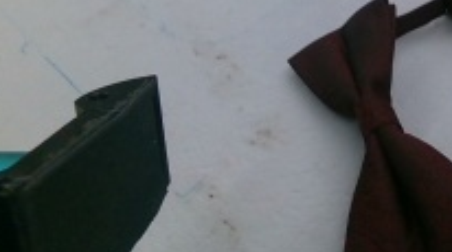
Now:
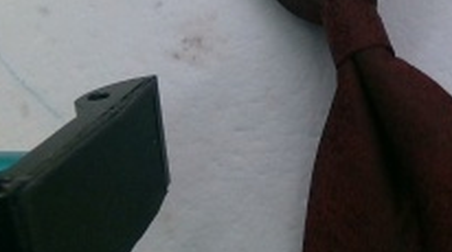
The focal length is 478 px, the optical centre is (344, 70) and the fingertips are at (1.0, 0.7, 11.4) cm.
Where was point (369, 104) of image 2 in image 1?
[387, 160]
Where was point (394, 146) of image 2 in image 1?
[404, 187]
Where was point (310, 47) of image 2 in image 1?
[347, 134]
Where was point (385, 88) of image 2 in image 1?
[396, 149]
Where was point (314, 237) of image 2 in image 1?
out of view
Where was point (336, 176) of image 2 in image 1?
[365, 211]
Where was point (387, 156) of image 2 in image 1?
[400, 196]
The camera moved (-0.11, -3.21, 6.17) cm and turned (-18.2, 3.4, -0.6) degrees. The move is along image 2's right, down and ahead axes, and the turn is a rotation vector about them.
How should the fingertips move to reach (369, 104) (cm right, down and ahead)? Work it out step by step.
In image 1: (387, 160)
Lens distortion: small
Without the rotation = (387, 160) rotated by (18.2, -3.4, 0.6) degrees = (358, 7)
Disparity in y = 7 - 104 = -97 px
Pixels from centre = 7 - 70 = -63 px
Depth = (focal length * move down - pixels from centre * move ahead) / disparity = (478 * (-3.21) - (-63) * 6.17) / (-97) = (-1534.38 - (-388.71)) / (-97) = -1145.67 / (-97) = 11.8 cm
Right of the camera = (x - centre x) * depth / focal length = (369 - 344) * 11.8 / 478 = 0.6 cm
Down from the camera = (y - centre y) * depth / focal length = (104 - 70) * 11.8 / 478 = 0.8 cm
Offset = (right, down, depth) - fingertips = (0.6, 0.8, 11.8) - (1.0, 0.7, 11.4) = (-0.4, 0.1, 0.4) cm
Would the fingertips close on that exact spot? yes
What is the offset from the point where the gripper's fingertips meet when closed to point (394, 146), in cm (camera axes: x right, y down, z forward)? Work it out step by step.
In image 1: (404, 187)
Lens distortion: small
Without the rotation = (404, 187) rotated by (18.2, -3.4, 0.6) degrees = (374, 33)
Disparity in y = 33 - 146 = -113 px
Pixels from centre = 33 - 70 = -37 px
Depth = (focal length * move down - pixels from centre * move ahead) / disparity = (478 * (-3.21) - (-37) * 6.17) / (-113) = (-1534.38 - (-228.29)) / (-113) = -1306.09 / (-113) = 11.6 cm
Right of the camera = (x - centre x) * depth / focal length = (394 - 344) * 11.6 / 478 = 1.2 cm
Down from the camera = (y - centre y) * depth / focal length = (146 - 70) * 11.6 / 478 = 1.8 cm
Offset = (right, down, depth) - fingertips = (1.2, 1.8, 11.6) - (1.0, 0.7, 11.4) = (0.2, 1.1, 0.2) cm
Would the fingertips close on that exact spot? maybe
